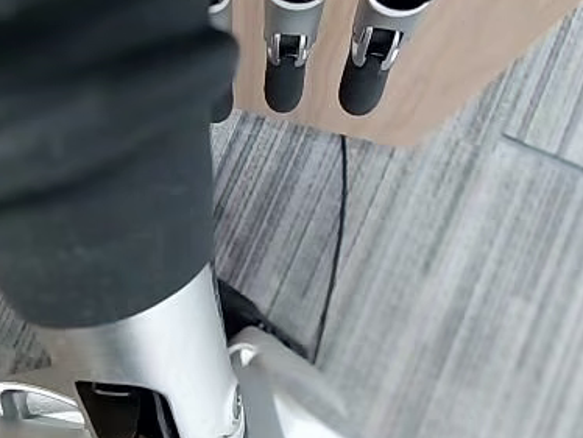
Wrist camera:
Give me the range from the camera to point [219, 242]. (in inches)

23.0

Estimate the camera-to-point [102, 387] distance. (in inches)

4.0

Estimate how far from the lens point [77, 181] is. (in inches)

2.3

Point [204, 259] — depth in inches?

3.6

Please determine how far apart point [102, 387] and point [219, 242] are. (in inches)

19.1

